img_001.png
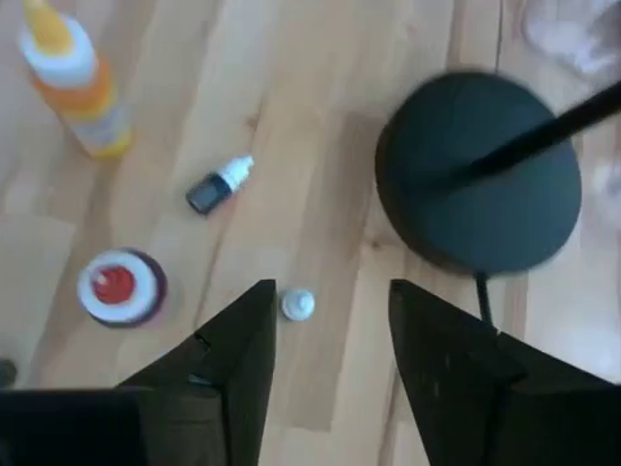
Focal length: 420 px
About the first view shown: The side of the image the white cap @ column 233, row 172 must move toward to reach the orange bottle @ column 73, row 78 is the left.
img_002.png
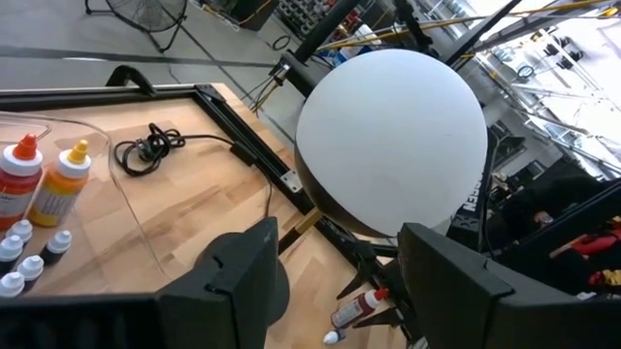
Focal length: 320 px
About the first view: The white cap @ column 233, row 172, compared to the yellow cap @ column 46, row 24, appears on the right side in the image.
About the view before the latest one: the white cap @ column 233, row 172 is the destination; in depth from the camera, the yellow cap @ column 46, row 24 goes farther
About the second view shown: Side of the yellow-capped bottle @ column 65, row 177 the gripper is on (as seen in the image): right
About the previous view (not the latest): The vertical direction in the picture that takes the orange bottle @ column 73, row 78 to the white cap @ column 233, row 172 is down.
